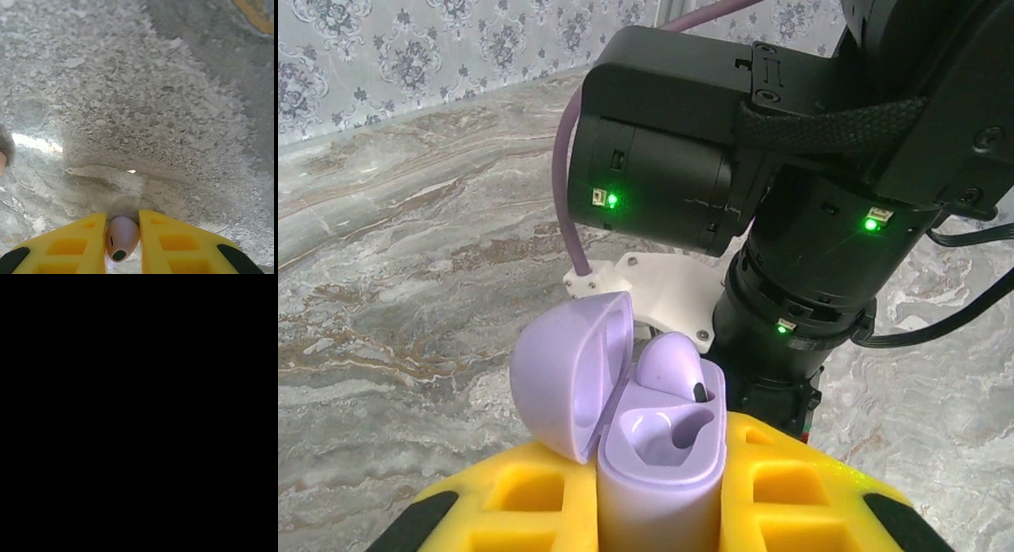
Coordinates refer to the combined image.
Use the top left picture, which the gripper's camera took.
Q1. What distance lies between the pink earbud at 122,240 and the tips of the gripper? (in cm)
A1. 1.1 cm

